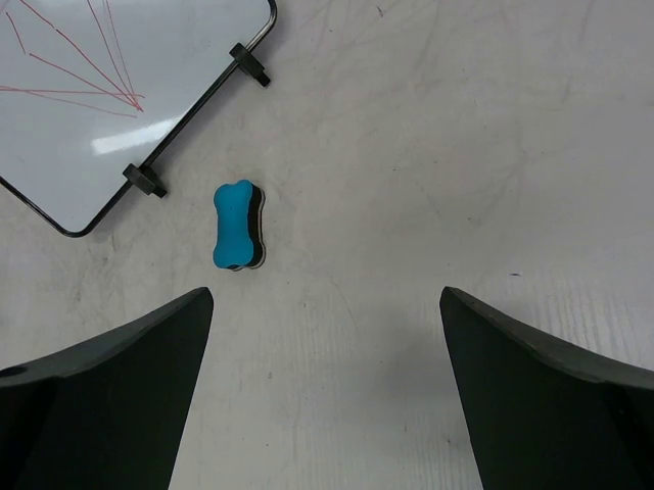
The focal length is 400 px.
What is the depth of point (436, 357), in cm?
25.9
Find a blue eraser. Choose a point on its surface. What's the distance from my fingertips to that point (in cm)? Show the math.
Where the fingertips would meet: pixel (324, 297), depth ~ 14.9 cm
Blue eraser: pixel (239, 249), depth ~ 31.6 cm
Forward = object depth - fingertip depth = 31.6 - 14.9 = 16.7 cm
Right of the fingertips ~ -6.9 cm
Down from the fingertips ~ -1.8 cm
Straight-line distance = sqrt(forward**2 + right**2 + down**2) = sqrt(16.7**2 + (-6.9)**2 + (-1.8)**2) = 18.2 cm
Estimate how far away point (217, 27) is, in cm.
34.8
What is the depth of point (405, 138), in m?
0.303
